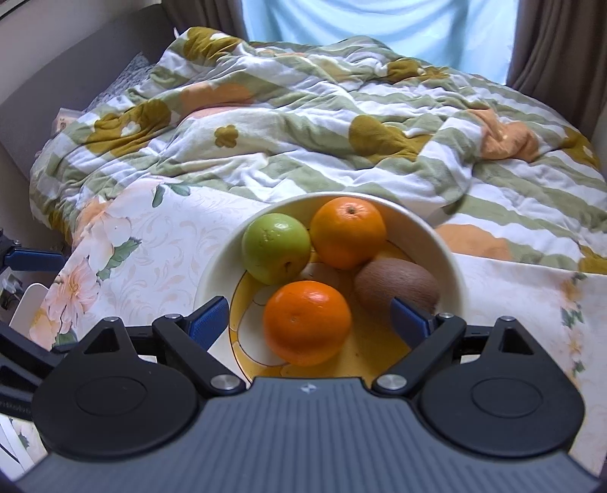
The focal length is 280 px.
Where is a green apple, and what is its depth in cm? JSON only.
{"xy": [275, 248], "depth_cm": 19.3}
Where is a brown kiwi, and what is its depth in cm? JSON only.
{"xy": [397, 284], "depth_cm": 17.3}
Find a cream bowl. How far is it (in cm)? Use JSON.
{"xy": [213, 281], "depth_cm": 20.5}
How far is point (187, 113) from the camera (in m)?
0.76
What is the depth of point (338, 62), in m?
0.80
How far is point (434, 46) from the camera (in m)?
0.95
